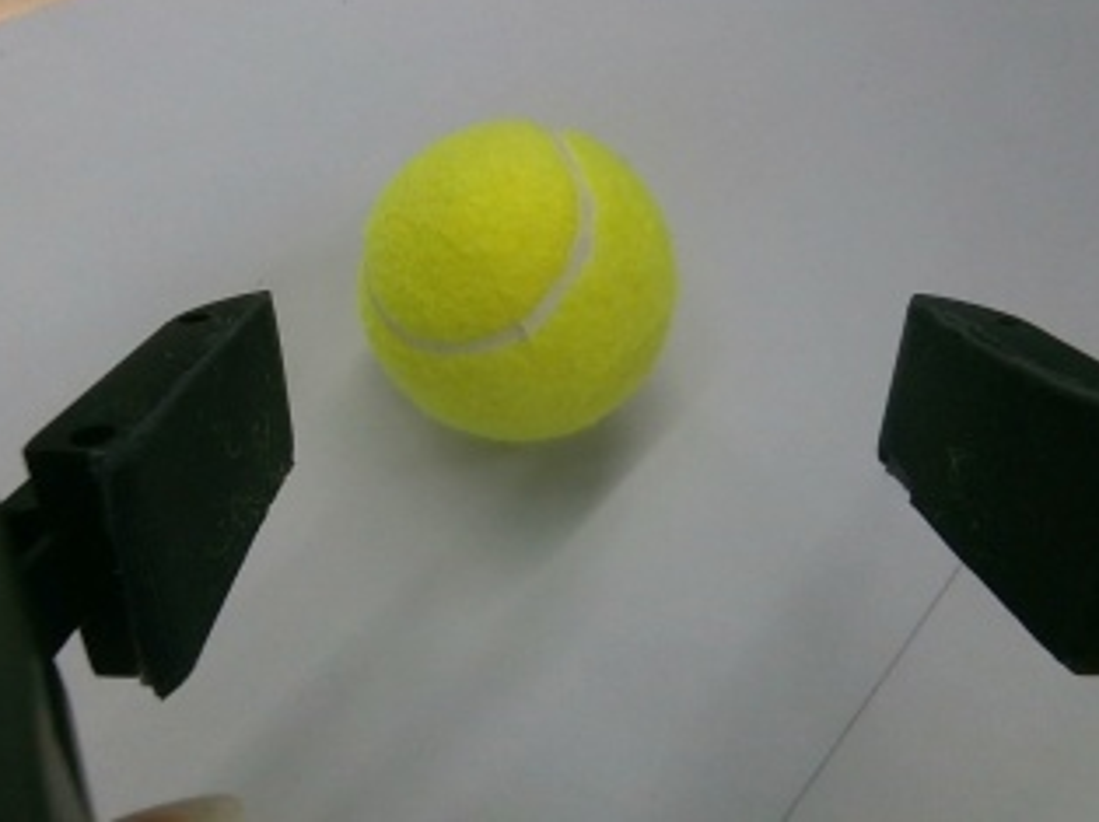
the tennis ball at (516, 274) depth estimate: 13 cm.
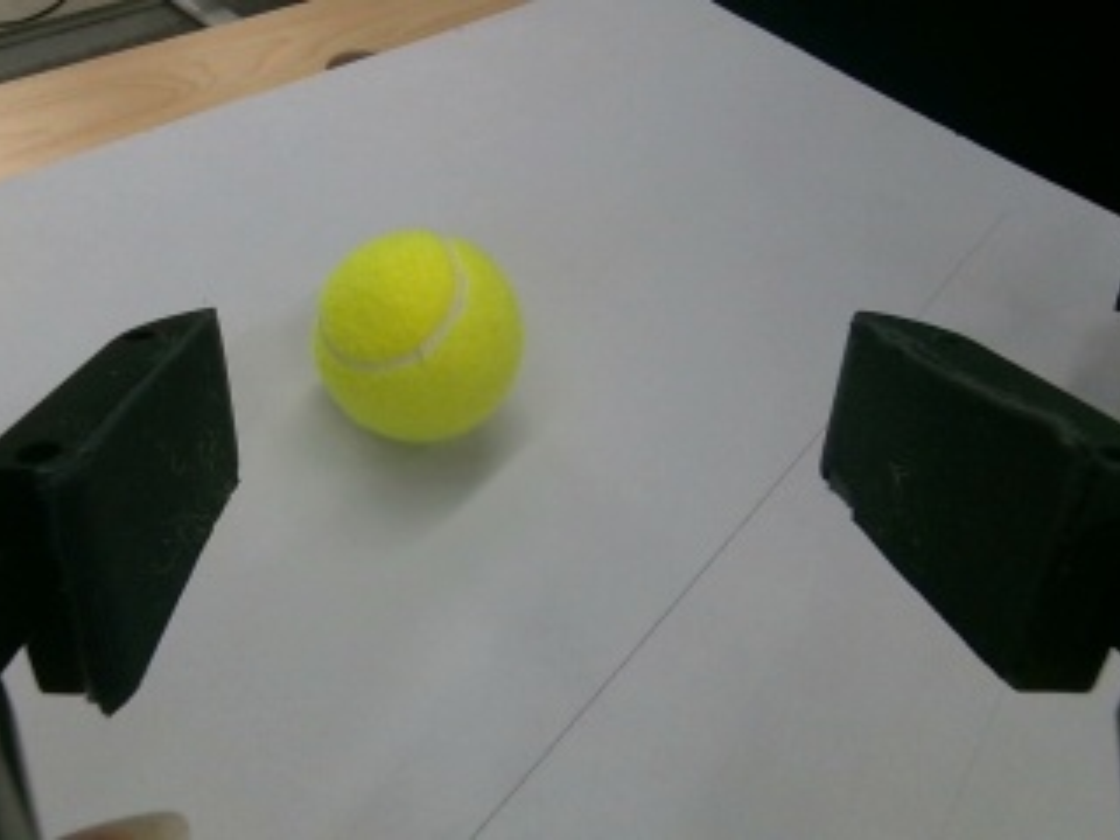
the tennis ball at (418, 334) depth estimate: 21 cm.
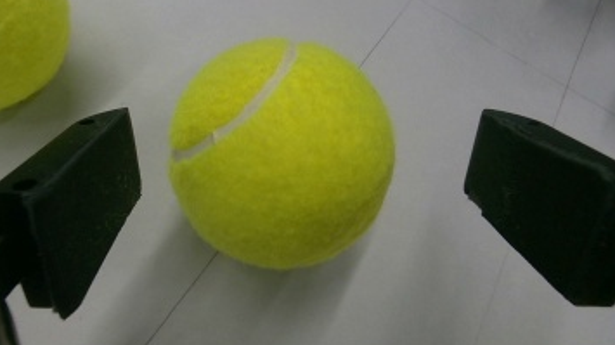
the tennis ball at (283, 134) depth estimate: 8 cm.
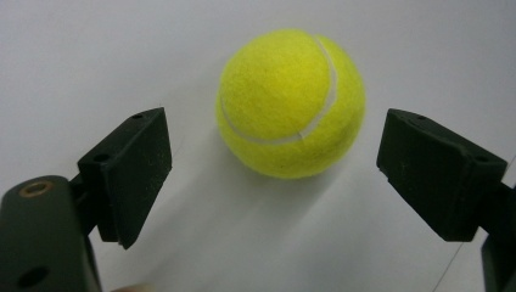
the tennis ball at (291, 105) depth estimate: 9 cm.
